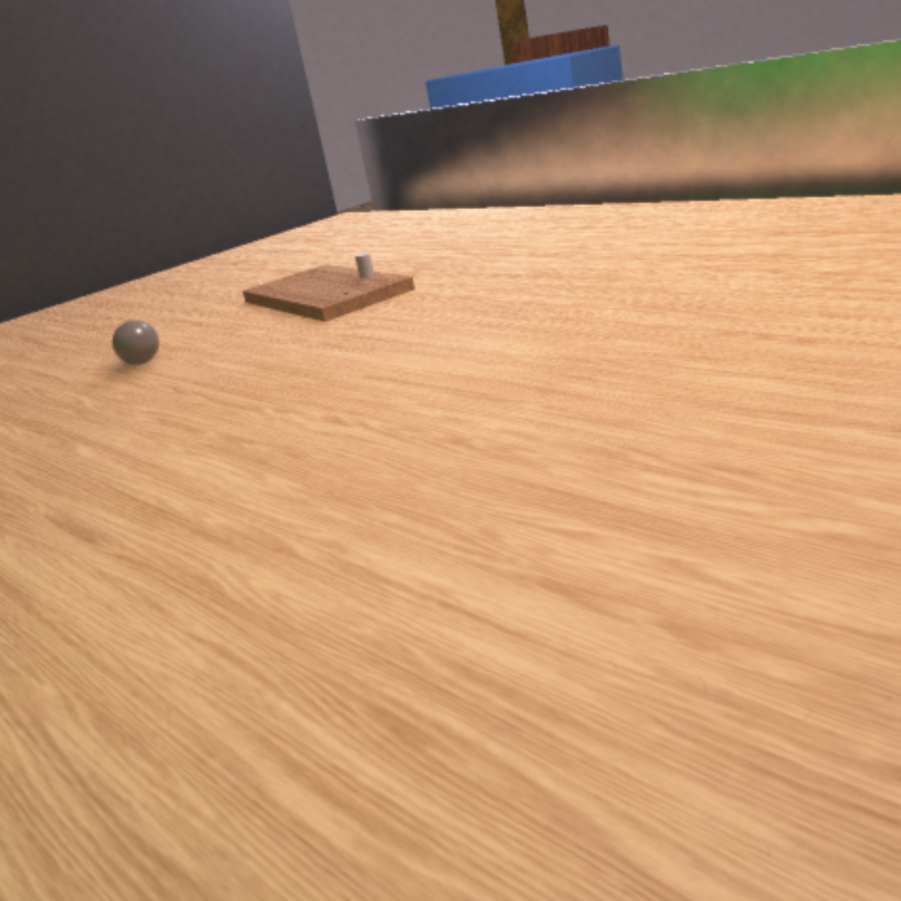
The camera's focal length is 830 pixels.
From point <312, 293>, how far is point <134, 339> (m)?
0.193
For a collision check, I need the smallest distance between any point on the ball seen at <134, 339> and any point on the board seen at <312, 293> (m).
0.138
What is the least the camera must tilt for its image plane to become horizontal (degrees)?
65
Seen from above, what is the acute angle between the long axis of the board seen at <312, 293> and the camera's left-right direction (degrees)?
52
